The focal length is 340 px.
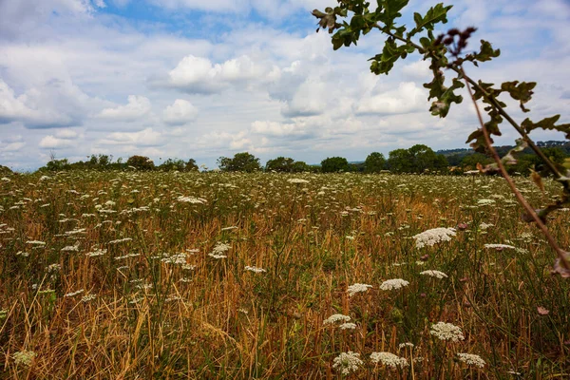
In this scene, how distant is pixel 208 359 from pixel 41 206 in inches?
196

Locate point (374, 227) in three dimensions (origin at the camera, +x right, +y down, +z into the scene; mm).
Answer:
(1718, 718, 6449)

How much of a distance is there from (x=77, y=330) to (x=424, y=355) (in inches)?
114

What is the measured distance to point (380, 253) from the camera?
16.9ft

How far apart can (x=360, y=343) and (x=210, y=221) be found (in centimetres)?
438

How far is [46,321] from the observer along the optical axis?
295 cm

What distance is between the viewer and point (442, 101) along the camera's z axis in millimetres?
982

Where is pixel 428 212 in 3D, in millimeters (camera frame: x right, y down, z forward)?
(3326, 516, 7789)

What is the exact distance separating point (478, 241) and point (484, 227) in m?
0.75

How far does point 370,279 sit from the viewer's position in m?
4.04

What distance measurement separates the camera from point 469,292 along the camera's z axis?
3.61 m

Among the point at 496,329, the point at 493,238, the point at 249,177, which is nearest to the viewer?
the point at 496,329

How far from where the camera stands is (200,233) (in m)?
5.76

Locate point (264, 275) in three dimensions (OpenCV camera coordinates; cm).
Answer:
(-26, 108, 425)

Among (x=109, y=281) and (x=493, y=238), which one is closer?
(x=109, y=281)

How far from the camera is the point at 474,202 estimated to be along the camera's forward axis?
22.4ft

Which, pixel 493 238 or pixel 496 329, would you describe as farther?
pixel 493 238

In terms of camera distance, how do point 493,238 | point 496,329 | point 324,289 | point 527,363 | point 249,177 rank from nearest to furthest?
point 527,363
point 496,329
point 324,289
point 493,238
point 249,177

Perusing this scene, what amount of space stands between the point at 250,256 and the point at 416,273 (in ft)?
7.65

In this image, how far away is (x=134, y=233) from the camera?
541 centimetres

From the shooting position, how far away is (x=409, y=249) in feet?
15.1

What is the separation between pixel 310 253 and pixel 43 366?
3571mm

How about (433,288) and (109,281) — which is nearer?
(433,288)
